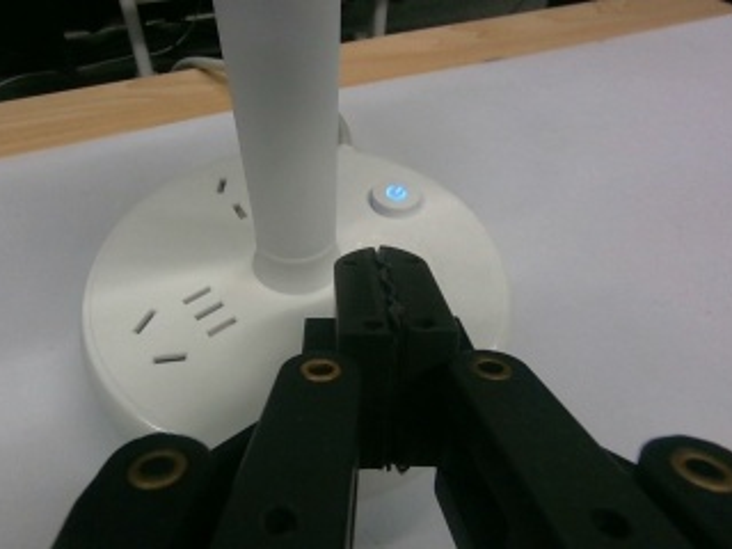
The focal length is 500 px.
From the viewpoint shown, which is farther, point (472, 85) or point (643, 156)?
point (472, 85)

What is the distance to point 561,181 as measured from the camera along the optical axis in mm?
219

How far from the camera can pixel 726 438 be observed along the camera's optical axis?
5.63 inches

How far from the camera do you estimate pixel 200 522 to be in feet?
0.172

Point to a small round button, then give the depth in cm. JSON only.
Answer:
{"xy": [394, 197], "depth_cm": 15.3}

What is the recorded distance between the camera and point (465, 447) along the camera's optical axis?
70mm

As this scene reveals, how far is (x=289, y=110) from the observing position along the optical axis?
0.094 m

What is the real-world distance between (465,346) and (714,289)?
0.140 meters

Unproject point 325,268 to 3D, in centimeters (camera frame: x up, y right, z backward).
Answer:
(0.2, -1.1, -13.0)

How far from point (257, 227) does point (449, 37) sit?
1.004 feet

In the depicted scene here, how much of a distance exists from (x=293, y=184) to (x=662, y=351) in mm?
129

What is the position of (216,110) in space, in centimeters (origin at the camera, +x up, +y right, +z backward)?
(9.5, -8.8, -28.3)

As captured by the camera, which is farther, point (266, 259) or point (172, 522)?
point (266, 259)

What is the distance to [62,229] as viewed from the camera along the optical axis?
183 millimetres

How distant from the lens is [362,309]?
0.085 m

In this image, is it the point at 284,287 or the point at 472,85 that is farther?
the point at 472,85

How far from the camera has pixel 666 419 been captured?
0.146m
